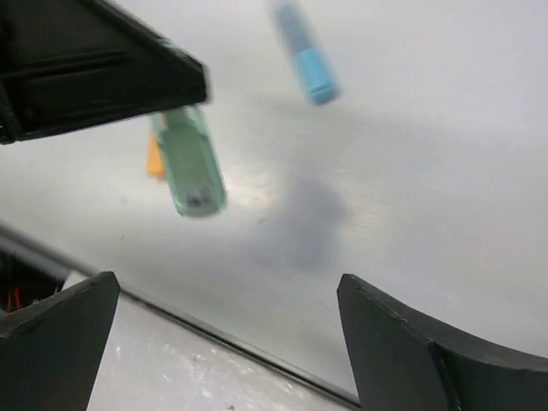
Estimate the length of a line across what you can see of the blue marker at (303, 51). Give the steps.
Physical size ≈ 2.1 cm
Edges: (292, 57), (315, 47)
Apparent size = √((315 − 292)² + (57 − 47)²) = 25 px
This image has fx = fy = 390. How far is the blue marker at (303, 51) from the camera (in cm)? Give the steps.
Distance from the camera = focal length × physical size / apparent size = 390 × 2.1 / 25 = 32.8 cm
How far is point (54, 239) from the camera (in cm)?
45.5
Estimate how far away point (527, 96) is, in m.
0.28
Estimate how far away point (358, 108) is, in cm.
32.7
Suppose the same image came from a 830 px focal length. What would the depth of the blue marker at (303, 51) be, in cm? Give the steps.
Distance from the camera = focal length × physical size / apparent size = 830 × 2.1 / 25 = 69.7 cm
